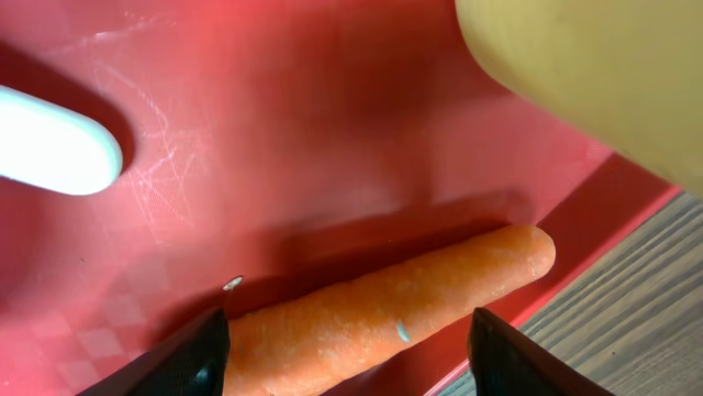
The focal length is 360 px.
Question: Q: distance between the carrot at (383, 314) and point (669, 219)? A rough figure will do.
Answer: About 114 mm

Question: Estimate the true distance between the white spoon at (55, 143) and point (308, 266). A rough figure will do.
Answer: About 74 mm

Question: I want to know how far the white spoon at (55, 143) is from the camera. A rough figure will do.
Answer: About 82 mm

Question: Please tell me the depth of point (352, 20) as seen from the camera. A rough figure will do.
Answer: About 87 mm

Question: The carrot at (383, 314): less than 200 mm from camera?
Answer: Yep

Question: Taking point (56, 173) as the closer one, how much farther is point (669, 219)? A rough figure will do.
Answer: About 45 mm

